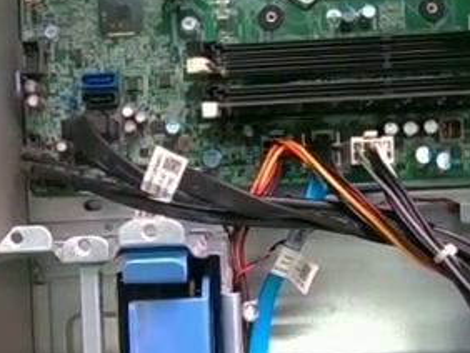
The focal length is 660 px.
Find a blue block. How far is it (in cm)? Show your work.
Pixel: (169, 332)
Edge pixels: (128, 347), (210, 342)
Size in pixels = √((210 − 128)² + (347 − 342)²) = 82 px
Actual size ≈ 2.2 cm
Depth = focal length × actual size / size in pixels = 660 × 2.2 / 82 = 17.7 cm
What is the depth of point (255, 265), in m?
0.280
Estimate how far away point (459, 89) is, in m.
0.296
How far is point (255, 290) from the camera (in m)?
0.277
